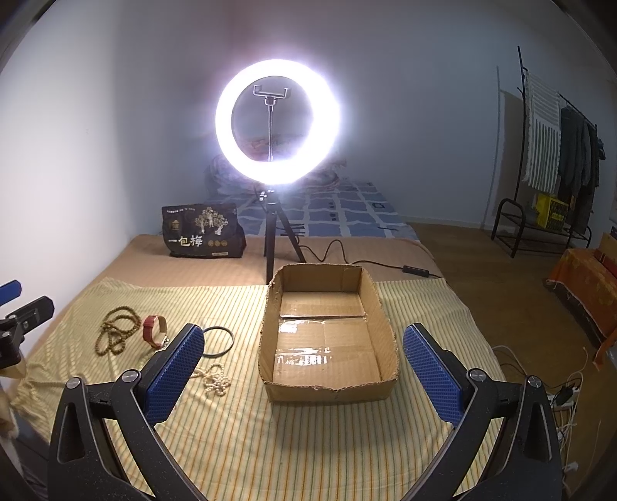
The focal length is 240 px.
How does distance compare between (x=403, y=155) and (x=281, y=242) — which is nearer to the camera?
(x=281, y=242)

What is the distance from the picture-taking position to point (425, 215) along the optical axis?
174.2 cm

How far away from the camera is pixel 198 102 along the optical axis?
3.246 feet

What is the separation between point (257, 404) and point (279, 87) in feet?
1.712

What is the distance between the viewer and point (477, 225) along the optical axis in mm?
1694

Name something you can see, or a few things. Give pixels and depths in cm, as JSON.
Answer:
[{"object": "cardboard box", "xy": [385, 328], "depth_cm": 31.7}]

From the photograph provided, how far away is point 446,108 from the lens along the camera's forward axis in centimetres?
129.8

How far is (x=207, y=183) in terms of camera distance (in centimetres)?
123.1

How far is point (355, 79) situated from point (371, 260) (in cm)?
144.4

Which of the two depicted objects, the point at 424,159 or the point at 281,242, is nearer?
the point at 281,242

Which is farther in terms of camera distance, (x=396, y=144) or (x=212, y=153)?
(x=396, y=144)

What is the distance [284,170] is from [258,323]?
295 millimetres

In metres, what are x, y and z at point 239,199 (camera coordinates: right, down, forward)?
(-0.327, -0.290, 1.159)

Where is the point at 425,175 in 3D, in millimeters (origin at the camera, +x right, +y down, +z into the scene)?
(946, -621, 1584)

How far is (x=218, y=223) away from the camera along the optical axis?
581mm

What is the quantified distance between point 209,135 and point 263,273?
106.1 centimetres

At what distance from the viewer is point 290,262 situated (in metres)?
0.600

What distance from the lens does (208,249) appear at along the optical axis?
0.603 m
